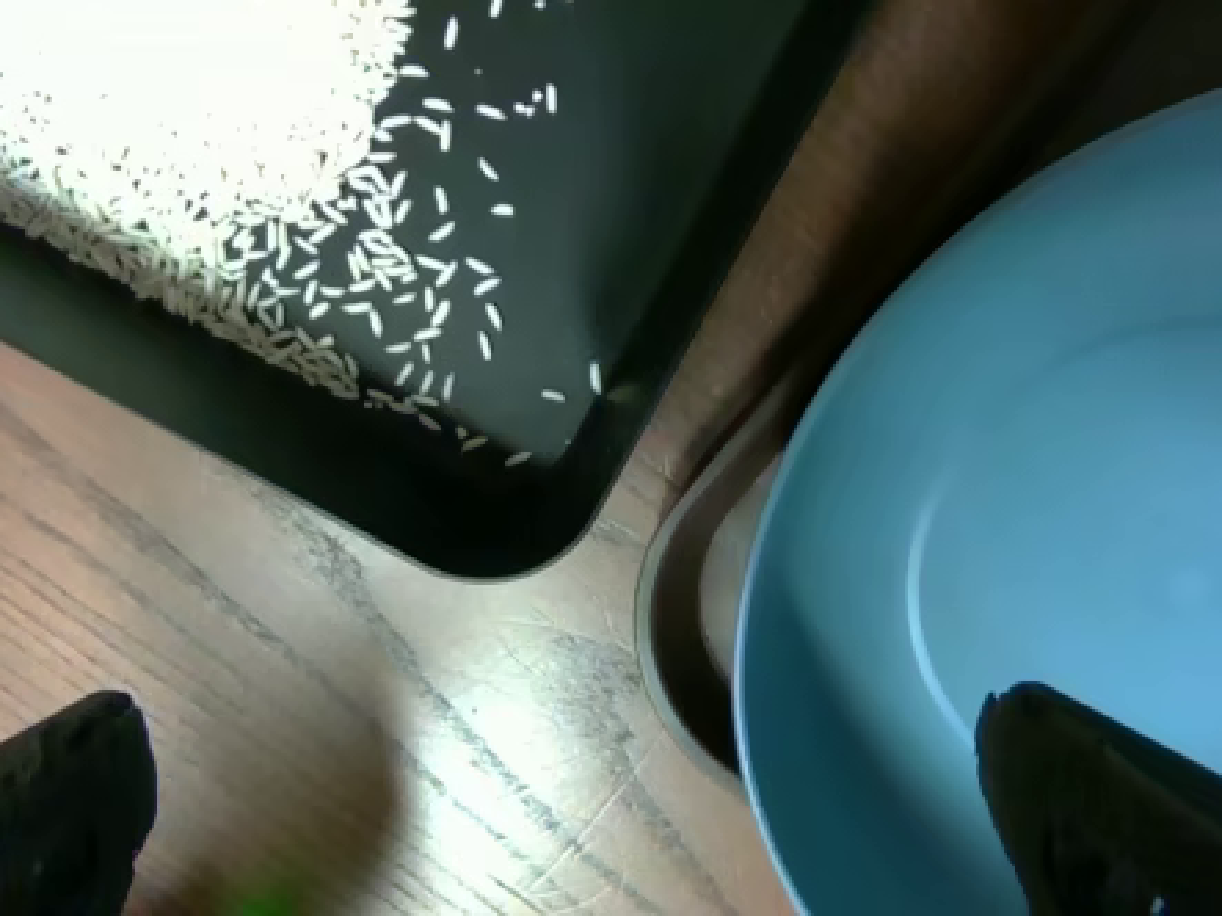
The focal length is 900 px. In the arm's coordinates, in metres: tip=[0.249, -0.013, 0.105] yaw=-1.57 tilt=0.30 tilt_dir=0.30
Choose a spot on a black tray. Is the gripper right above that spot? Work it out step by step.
Black tray: pixel (690, 51)
Going straight down, the gripper lands at: (590, 524)
Offset right in the image ≈ 0.018 m
Offset up in the image ≈ 0.094 m
Image right, in the arm's axes = (cos(yaw), sin(yaw)) = (cos(-1.57), sin(-1.57)) = (0.001, -1.000)
Image up, in the arm's axes = (-sin(yaw), cos(yaw)) = (1.000, 0.001)
Move = offset right · image right + offset up · image up = 0.018 · (0.001, -1.000) + 0.094 · (1.000, 0.001) = (0.094, -0.018) m
New position = tip + move = (0.249, -0.013) + (0.094, -0.018) = (0.343, -0.031) m
Length of the move = √(0.094² + (-0.018)²) = 0.096 m
Lined up (within 0.02 m)? 0.096 ≥ 0.02, so no
